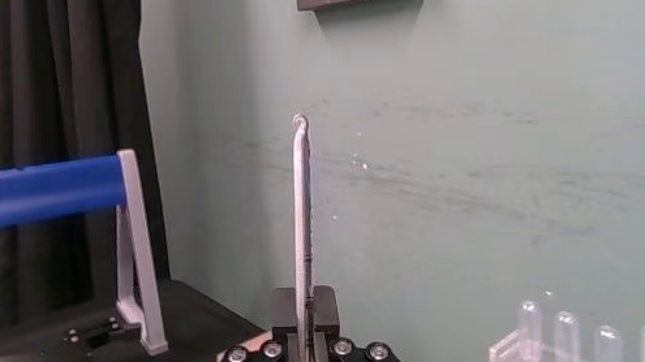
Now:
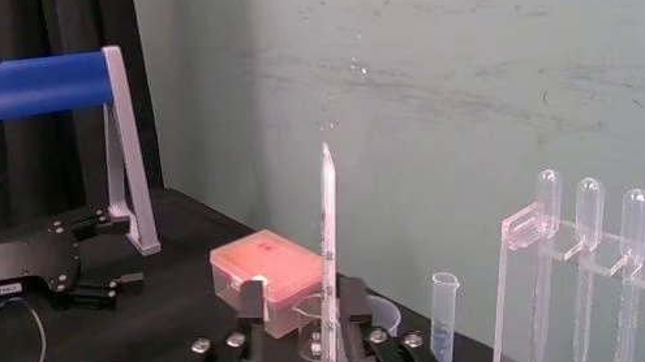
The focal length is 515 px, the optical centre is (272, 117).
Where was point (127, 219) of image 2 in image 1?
[138, 325]
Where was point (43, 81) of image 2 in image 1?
[62, 185]
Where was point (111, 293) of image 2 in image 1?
out of view
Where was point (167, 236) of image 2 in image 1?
[174, 333]
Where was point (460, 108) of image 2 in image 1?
[457, 206]
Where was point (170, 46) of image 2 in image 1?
[178, 132]
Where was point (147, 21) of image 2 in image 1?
[157, 108]
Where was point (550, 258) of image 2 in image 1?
out of view
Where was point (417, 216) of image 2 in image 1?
[420, 311]
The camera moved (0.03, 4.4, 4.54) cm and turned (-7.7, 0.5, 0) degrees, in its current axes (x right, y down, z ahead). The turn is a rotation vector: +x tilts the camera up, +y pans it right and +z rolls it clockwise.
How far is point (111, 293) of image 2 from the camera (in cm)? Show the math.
In image 1: out of view, so can't triangulate
Estimated depth ≈ 43.4 cm
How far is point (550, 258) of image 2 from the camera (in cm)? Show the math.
In image 1: out of view, so can't triangulate
Estimated depth ≈ 31.4 cm
